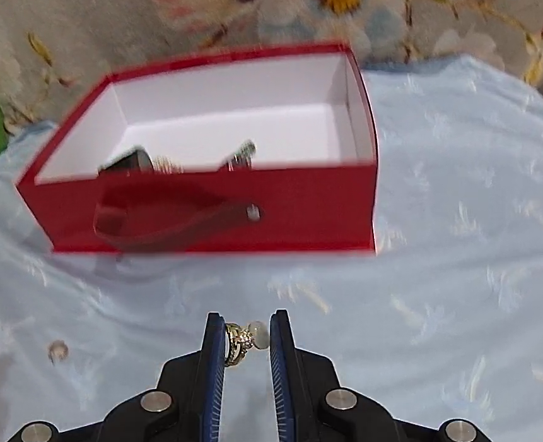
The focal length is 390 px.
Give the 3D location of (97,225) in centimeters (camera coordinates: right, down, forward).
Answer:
(-14.2, 0.3, 29.9)

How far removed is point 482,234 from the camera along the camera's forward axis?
0.326 metres

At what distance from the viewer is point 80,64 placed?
54.8 cm

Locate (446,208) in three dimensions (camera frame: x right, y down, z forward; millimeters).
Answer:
(173, -13, 360)

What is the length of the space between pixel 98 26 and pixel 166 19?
0.361 feet

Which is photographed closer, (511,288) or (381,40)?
(511,288)

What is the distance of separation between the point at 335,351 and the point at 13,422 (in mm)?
243

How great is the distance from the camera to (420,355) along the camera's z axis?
241mm

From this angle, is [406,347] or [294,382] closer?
[294,382]

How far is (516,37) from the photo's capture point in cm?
47.0

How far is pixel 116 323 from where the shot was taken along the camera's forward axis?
28.7cm

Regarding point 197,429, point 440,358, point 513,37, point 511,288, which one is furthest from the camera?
point 513,37

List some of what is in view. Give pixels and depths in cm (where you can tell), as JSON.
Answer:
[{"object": "pearl", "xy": [242, 343], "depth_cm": 13.3}, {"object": "sheet", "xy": [498, 310], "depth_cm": 25.8}, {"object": "small ring", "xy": [56, 348]}]

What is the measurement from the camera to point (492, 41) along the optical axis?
0.491 m

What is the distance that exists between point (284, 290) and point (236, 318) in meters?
0.044

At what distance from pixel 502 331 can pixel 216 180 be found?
0.798 ft

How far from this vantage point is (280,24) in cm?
51.7

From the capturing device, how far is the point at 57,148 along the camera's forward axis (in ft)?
1.240
